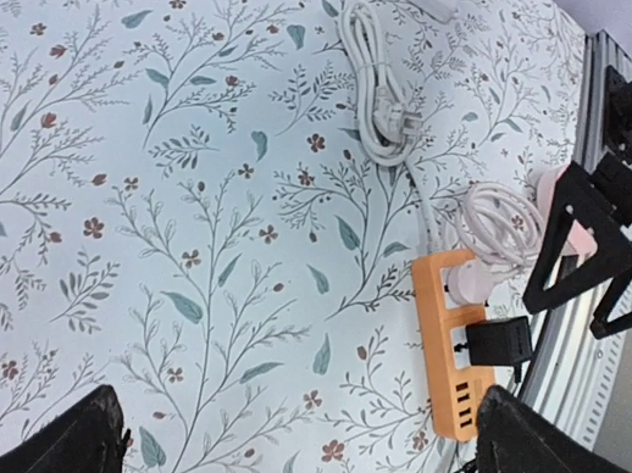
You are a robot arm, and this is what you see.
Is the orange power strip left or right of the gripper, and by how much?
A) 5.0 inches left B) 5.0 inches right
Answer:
B) 5.0 inches right
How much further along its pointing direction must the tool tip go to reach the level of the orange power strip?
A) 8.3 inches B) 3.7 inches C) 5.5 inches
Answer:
C) 5.5 inches
